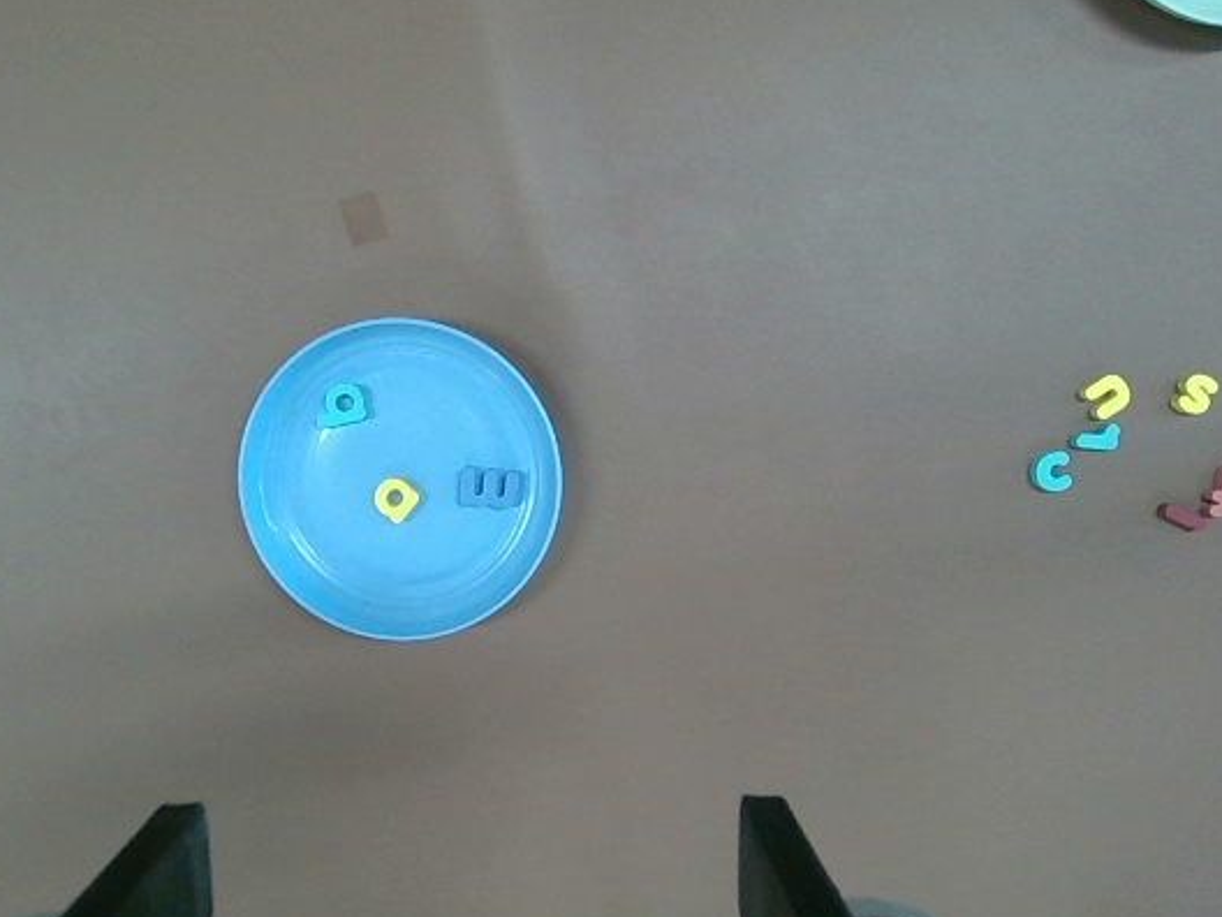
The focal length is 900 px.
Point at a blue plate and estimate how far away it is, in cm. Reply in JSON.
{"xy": [322, 549], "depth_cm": 56.9}
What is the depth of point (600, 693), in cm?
58.4
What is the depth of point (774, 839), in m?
0.132
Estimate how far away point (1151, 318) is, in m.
0.550
